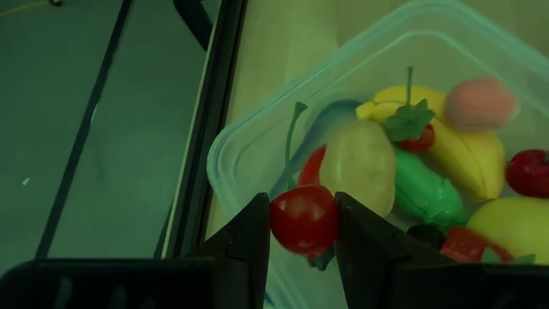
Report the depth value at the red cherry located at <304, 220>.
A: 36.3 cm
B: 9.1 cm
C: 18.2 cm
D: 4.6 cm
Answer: B
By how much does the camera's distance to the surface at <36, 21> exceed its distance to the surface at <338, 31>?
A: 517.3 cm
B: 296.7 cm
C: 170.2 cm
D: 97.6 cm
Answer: C
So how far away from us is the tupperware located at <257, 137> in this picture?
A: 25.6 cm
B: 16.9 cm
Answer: B
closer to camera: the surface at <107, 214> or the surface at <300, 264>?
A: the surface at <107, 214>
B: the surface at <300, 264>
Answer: B
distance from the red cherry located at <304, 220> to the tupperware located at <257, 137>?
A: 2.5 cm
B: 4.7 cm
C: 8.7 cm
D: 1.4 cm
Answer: C
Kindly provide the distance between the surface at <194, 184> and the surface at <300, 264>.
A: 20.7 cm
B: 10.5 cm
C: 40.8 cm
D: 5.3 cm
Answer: B
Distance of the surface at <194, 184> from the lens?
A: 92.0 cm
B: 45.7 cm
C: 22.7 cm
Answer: C
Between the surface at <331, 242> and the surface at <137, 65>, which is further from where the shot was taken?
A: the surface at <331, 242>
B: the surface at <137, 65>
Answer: B
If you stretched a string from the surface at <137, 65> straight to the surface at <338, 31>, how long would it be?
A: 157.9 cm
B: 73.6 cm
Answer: A
